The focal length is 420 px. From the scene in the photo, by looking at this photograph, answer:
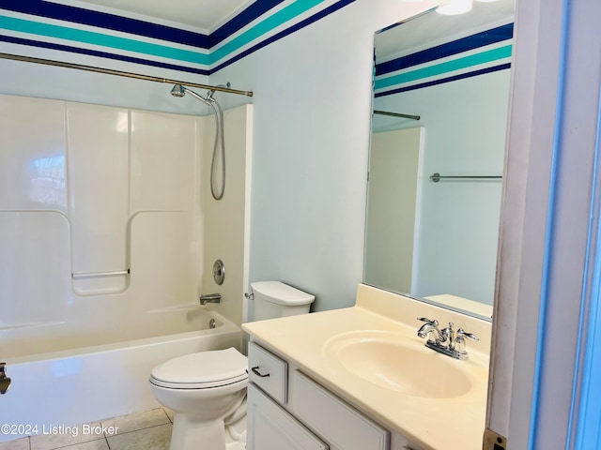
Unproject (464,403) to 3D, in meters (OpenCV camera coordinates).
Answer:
(0.38, 0.42, 0.98)

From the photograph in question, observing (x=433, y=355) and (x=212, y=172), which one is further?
(x=212, y=172)

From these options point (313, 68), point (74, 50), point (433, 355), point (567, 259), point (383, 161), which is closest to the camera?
point (567, 259)

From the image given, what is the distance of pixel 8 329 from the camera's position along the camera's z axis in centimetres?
263

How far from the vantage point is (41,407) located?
2150 millimetres

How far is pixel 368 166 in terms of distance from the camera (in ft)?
5.73

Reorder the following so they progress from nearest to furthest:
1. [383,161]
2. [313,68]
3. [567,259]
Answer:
[567,259], [383,161], [313,68]

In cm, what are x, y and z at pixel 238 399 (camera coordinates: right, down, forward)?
(-30, 85, 203)

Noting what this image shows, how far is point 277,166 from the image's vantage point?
2336 mm

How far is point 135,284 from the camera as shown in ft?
9.92

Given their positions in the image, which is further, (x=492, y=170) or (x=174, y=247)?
(x=174, y=247)

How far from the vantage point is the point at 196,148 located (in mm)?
3172

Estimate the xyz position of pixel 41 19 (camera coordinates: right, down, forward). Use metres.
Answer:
(-1.65, -1.31, 2.67)

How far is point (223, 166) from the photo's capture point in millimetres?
2885

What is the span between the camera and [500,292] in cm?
53

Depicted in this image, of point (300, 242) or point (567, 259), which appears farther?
point (300, 242)

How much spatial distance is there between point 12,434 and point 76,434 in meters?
0.29

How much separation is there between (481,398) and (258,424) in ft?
2.51

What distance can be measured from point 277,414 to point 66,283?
2.14m

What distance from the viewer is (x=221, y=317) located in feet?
9.43

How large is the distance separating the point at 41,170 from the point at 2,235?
47cm

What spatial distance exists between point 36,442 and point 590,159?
8.48 feet

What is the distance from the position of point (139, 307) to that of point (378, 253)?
6.70 feet
